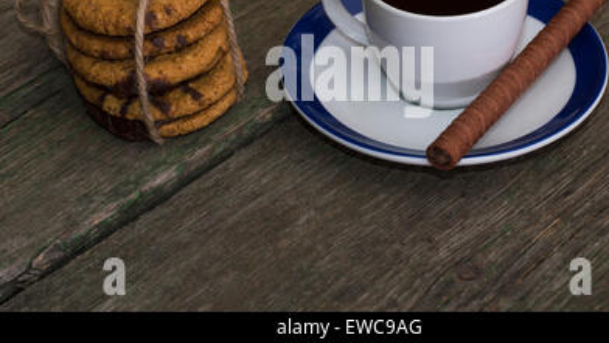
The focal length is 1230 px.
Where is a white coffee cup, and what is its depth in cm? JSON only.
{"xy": [441, 33], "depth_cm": 53.9}
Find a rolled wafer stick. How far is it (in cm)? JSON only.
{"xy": [519, 75], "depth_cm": 55.5}
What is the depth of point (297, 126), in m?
0.583
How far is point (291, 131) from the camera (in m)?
0.581
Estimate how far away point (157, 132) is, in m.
0.568
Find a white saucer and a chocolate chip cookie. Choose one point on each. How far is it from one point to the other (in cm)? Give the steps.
White saucer: at (417, 134), depth ≈ 55.9 cm
Chocolate chip cookie: at (170, 98), depth ≈ 56.3 cm
Offset in the image plane ≈ 11.4 cm
Depth offset = 56.3 - 55.9 = 0.4 cm
Total distance = √(offset in the image plane² + depth offset²) = √(11.4² + 0.4²) = 11.4 cm
